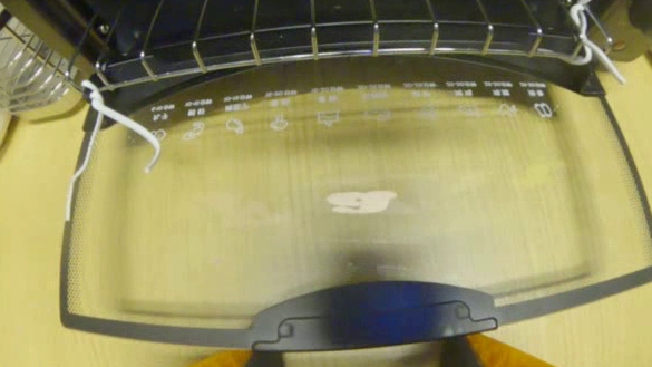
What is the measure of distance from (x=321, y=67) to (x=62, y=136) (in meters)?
0.182

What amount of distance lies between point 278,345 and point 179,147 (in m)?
0.128

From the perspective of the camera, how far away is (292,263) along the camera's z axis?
0.160 meters

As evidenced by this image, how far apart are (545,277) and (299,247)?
0.407 ft

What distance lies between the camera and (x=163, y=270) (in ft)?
0.535

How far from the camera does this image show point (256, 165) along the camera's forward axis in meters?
0.176

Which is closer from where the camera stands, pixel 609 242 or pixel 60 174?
pixel 609 242

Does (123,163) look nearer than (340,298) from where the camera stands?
No

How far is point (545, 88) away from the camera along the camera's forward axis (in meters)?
0.177

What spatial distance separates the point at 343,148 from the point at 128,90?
0.391ft

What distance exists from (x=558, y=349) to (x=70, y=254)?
0.244 meters

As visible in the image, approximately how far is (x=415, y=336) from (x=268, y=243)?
85 millimetres

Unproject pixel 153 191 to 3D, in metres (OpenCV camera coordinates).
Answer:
(-0.093, 0.005, 0.176)

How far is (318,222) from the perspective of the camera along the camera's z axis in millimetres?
166

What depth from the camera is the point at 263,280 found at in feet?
0.520

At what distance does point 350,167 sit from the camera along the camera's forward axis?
17.3cm

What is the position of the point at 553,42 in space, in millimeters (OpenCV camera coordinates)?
(103, -74, 127)

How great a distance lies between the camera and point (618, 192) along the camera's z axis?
15.4 cm

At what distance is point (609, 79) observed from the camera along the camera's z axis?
17.8 centimetres

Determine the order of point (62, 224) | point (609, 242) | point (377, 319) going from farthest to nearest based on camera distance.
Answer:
point (62, 224)
point (609, 242)
point (377, 319)

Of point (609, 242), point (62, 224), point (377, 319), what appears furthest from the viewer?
point (62, 224)

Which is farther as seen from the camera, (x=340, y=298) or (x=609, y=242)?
(x=609, y=242)

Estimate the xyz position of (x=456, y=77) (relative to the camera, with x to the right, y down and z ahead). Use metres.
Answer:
(0.073, -0.068, 0.184)
